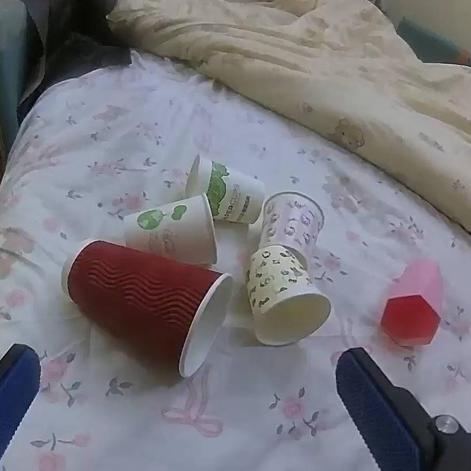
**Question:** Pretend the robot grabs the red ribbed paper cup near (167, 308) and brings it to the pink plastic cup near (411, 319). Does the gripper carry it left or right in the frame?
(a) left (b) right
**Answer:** (b)

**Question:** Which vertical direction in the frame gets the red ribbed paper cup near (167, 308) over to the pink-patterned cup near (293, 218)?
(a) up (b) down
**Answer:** (a)

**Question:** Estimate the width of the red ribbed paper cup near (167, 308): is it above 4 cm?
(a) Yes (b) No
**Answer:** (a)

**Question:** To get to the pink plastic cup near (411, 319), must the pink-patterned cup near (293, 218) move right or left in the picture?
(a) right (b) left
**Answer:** (a)

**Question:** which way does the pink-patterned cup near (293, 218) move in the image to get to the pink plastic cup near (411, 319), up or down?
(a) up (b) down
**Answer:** (b)

